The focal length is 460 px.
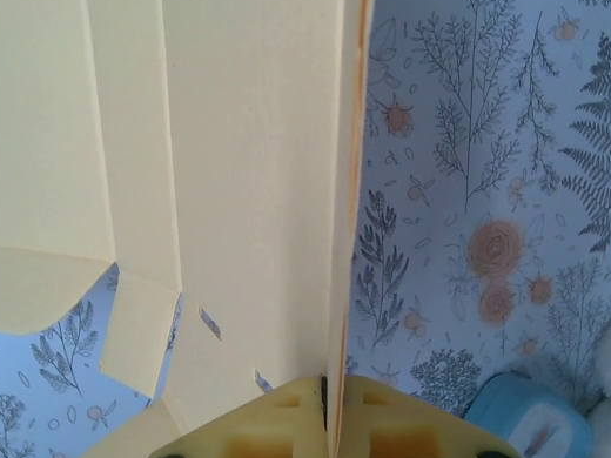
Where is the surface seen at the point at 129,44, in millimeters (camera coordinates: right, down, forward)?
(-63, -66, 165)

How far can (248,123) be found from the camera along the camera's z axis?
0.113 meters

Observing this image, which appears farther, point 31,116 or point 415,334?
point 415,334

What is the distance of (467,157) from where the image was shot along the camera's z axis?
0.980 feet

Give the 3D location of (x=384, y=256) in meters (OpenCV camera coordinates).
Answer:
(0.052, 0.018, 0.301)

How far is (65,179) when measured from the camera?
0.646 feet

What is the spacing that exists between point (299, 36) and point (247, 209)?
46mm

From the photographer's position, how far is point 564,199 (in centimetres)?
32.4

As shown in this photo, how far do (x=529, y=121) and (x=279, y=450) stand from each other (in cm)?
29.9

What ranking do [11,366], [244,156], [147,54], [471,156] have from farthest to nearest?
[471,156], [11,366], [147,54], [244,156]

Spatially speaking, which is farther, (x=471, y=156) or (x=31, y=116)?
(x=471, y=156)

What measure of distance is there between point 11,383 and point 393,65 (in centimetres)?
28.7

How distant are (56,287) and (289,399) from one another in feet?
0.511

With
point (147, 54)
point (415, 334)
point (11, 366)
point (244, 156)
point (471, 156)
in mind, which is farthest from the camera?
point (415, 334)

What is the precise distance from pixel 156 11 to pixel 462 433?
151 mm

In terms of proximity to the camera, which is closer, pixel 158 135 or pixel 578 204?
pixel 158 135

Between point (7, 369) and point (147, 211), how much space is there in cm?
15.4

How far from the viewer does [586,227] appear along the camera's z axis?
33.5 centimetres

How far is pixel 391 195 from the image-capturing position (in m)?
0.292

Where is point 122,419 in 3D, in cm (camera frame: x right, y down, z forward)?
(-11.1, 11.7, 28.3)

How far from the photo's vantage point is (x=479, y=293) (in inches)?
12.79

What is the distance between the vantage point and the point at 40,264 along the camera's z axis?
0.202m

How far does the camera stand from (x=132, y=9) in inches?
6.34
